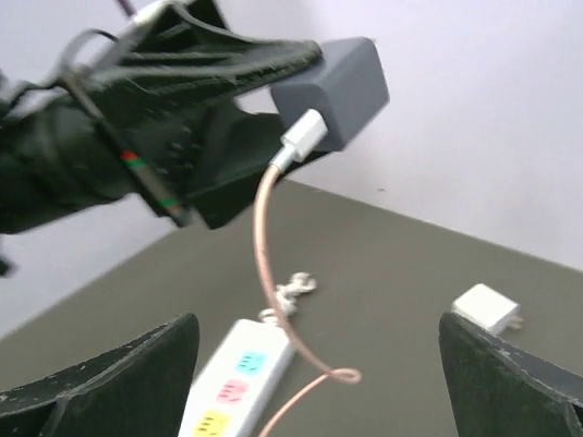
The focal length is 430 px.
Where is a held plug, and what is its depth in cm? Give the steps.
Location: (335, 87)
Edge pixels: (314, 66), (365, 127)
Span in pixels = sqrt((365 - 314)**2 + (127 - 66)**2) = 80 px
Physical span ~ 2.8 cm
Depth = focal length * physical span / span in pixels = 430 * 2.8 / 80 = 15.1 cm
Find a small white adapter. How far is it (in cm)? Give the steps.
Location: (487, 308)
Edge pixels: (463, 294), (519, 327)
Span in pixels = sqrt((519 - 463)**2 + (327 - 294)**2) = 65 px
Physical span ~ 8.2 cm
Depth = focal length * physical span / span in pixels = 430 * 8.2 / 65 = 54.2 cm
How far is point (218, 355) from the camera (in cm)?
50.5
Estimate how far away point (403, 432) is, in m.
0.446
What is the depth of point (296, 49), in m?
0.152
